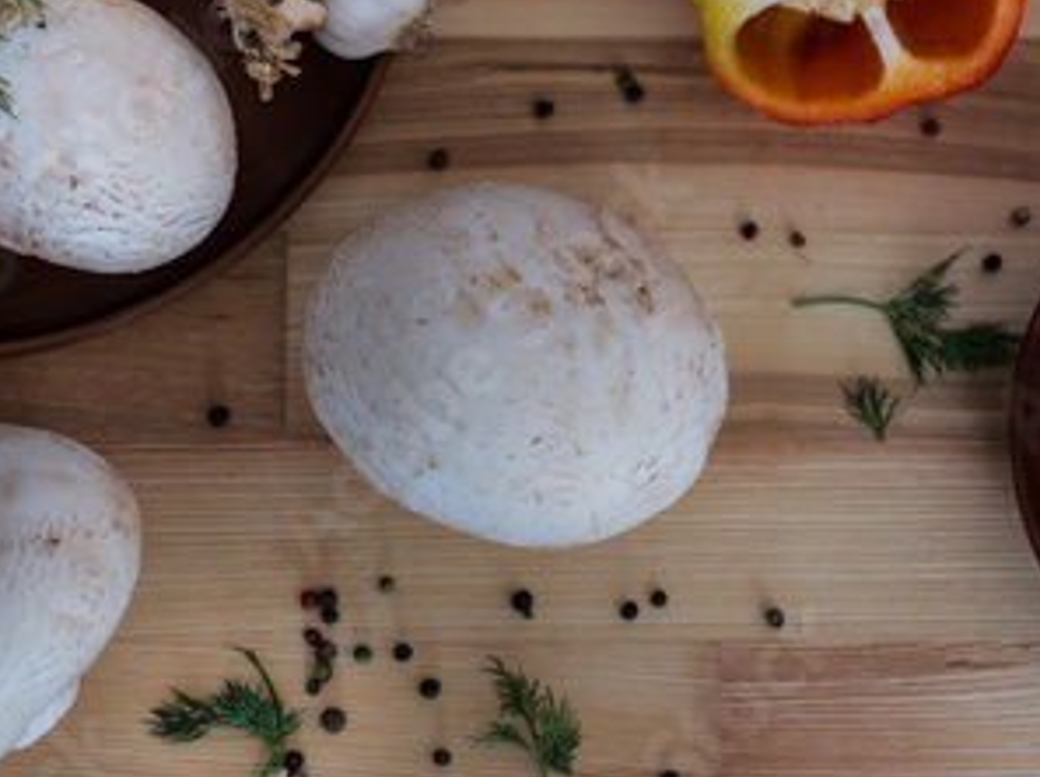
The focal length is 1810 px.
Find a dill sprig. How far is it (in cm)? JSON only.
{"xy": [933, 327], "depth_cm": 45.2}
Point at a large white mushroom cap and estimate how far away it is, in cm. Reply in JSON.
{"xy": [516, 365], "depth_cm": 37.5}
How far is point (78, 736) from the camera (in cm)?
44.2
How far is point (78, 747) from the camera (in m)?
0.441
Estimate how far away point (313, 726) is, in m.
0.445
